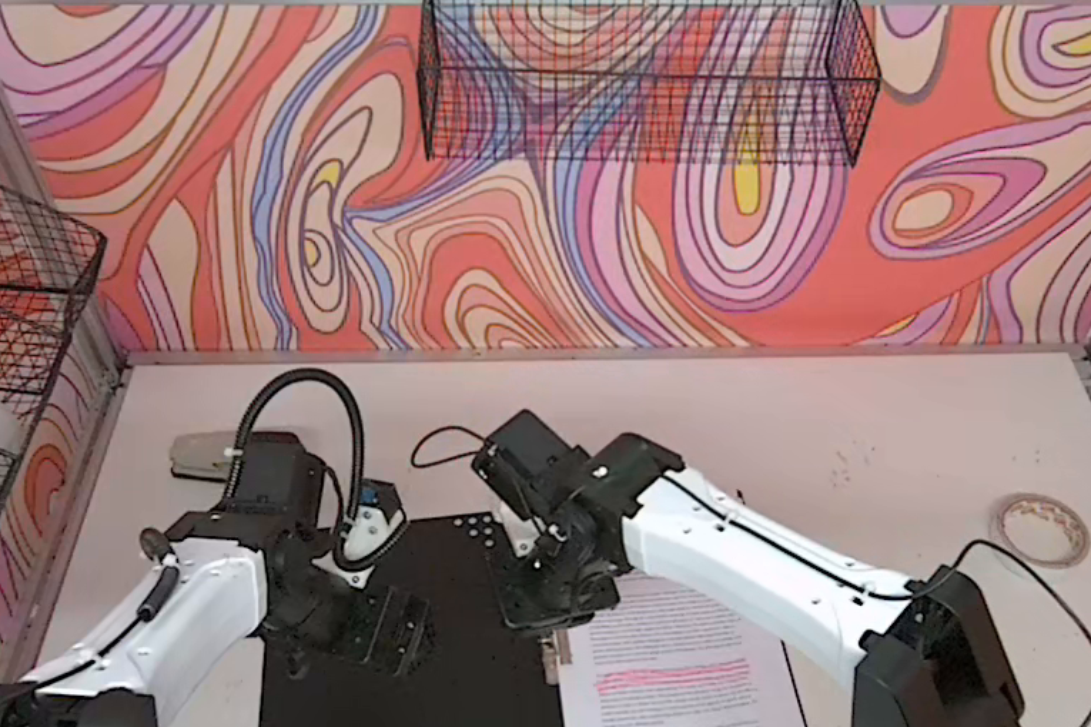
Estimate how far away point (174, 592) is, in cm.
58.6
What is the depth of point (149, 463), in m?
1.13
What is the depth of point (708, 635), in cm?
99.6
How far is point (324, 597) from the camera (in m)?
0.78
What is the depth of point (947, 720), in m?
0.56
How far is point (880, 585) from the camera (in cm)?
59.1
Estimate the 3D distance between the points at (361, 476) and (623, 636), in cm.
31.0
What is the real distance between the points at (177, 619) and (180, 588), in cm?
3.2
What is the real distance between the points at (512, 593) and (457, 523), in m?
0.26
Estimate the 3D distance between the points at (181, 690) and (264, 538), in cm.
12.3
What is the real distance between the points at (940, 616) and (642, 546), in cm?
18.3
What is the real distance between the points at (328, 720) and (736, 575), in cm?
47.2
